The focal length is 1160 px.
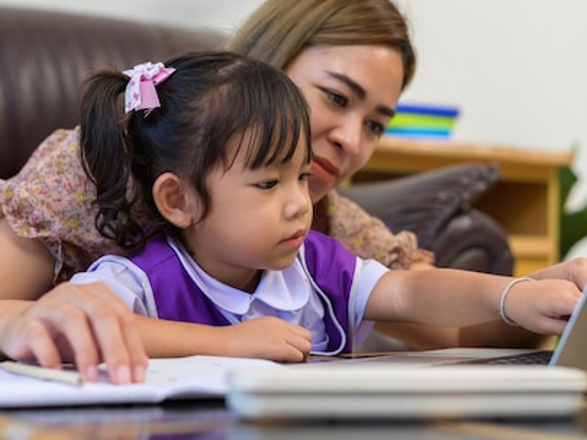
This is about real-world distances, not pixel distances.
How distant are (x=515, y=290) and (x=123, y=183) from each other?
42 cm

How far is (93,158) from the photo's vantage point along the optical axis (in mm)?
1207

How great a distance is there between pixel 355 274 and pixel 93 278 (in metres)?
0.35

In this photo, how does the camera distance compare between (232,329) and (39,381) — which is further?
(232,329)

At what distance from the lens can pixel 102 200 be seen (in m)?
1.19

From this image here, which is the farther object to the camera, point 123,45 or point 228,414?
point 123,45

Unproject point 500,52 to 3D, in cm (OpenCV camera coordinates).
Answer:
(68, -55, 381)

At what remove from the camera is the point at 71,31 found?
8.03ft

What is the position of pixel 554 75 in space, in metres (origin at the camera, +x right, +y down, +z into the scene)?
(0.89, -0.49, 3.93)

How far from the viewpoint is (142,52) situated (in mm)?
2456

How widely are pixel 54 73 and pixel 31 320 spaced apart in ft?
5.47

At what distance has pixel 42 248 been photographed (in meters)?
1.23

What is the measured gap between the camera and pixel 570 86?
3.96 meters

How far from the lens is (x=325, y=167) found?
149 cm

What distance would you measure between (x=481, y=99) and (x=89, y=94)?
2674 mm

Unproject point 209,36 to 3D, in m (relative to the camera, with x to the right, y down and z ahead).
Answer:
(-0.19, -0.41, 2.60)

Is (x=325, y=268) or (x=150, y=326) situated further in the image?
(x=325, y=268)

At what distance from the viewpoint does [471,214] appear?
207 centimetres

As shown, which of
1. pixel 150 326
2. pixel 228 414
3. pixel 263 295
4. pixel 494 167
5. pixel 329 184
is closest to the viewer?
pixel 228 414

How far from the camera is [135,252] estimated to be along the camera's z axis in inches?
46.7

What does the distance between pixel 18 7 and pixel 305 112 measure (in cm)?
146

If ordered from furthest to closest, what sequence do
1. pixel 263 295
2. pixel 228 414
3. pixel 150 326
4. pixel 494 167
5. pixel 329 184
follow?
1. pixel 494 167
2. pixel 329 184
3. pixel 263 295
4. pixel 150 326
5. pixel 228 414

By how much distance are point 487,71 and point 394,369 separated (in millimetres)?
3314
